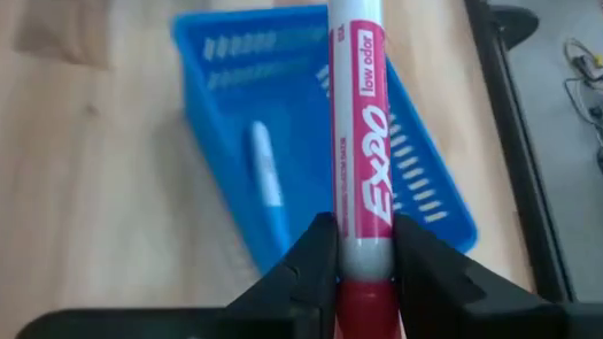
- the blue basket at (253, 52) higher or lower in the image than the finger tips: higher
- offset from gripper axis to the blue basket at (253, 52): left: 0.05 metres, up: 0.04 metres
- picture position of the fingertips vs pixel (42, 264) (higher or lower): higher
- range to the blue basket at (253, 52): 0.20 metres
